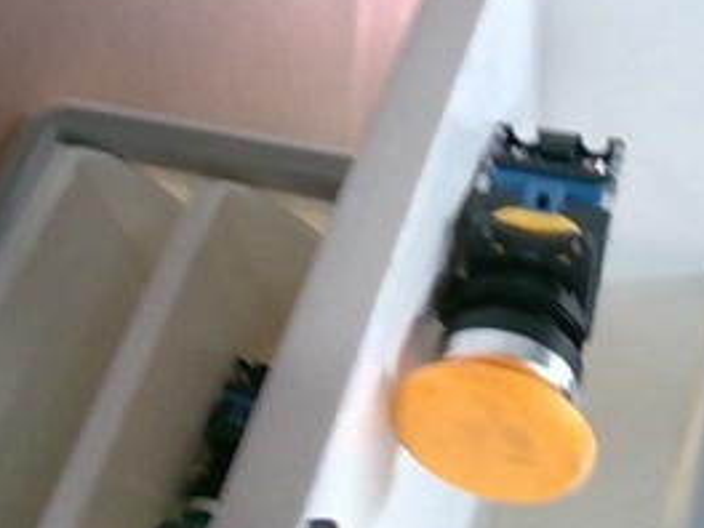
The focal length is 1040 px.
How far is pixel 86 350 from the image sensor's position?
1.457ft

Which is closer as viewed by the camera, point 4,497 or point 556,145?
point 556,145

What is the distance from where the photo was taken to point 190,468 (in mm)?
442

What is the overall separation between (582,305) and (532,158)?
3.8 centimetres

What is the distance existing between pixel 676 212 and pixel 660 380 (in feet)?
0.189

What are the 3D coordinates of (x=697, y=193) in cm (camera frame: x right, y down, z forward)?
(10.8, -2.3, 32.9)

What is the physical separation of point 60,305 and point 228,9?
0.228 meters

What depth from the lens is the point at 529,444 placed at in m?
0.192

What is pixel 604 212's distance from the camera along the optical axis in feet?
0.718

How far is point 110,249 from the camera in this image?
1.455 ft

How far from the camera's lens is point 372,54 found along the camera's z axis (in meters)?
0.856

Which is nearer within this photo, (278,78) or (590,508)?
(590,508)

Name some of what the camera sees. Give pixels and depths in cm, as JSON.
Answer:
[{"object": "button", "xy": [508, 350], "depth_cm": 18.9}]

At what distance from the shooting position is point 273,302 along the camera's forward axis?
1.541 ft

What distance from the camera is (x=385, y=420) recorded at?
0.197 metres

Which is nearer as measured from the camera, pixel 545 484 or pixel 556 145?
pixel 545 484

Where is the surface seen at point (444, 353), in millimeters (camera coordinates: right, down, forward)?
(16, 16, 191)

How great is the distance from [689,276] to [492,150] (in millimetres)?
160
